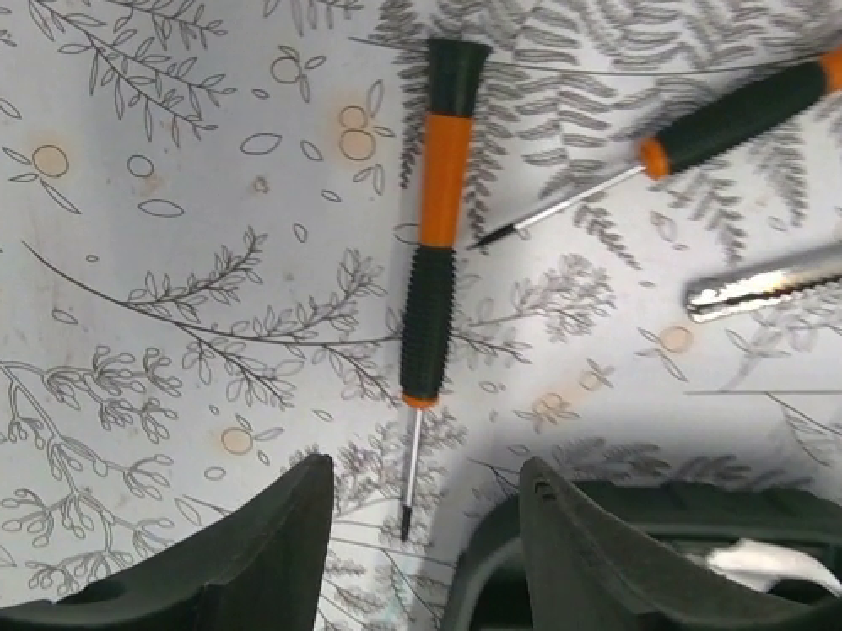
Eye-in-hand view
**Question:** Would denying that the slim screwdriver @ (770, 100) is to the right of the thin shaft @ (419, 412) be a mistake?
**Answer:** yes

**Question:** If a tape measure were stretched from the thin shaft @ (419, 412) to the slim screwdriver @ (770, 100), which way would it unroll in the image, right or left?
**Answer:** right

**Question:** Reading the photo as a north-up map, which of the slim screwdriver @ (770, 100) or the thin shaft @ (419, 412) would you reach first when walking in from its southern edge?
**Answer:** the thin shaft

